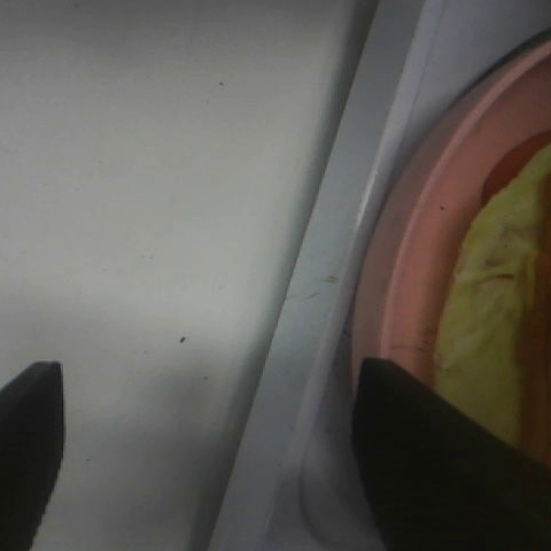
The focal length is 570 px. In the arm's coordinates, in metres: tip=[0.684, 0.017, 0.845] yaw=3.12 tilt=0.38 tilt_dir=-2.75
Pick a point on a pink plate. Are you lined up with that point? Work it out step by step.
Pink plate: pixel (527, 98)
Spot straight below the gripper: (111, 286)
Offset right in the picture: about 0.142 m
Offset up in the picture: about 0.068 m
Picture right, in the arm's axes = (cos(yaw), sin(yaw)) = (cos(3.12), sin(3.12)) = (-1.000, 0.022)
Picture up, in the arm's axes = (-sin(yaw), cos(yaw)) = (-0.022, -1.000)
Move = offset right * picture right + offset up * picture up = 0.142 * (-1.000, 0.022) + 0.068 * (-0.022, -1.000) = (-0.143, -0.065) m
Goal = tip + move = (0.684, 0.017) + (-0.143, -0.065) = (0.541, -0.048) m
Distance to move = sqrt((-0.143)^2 + (-0.065)^2) = 0.157 m
Lined up (within 0.02 m)? 0.157 >= 0.02, so no
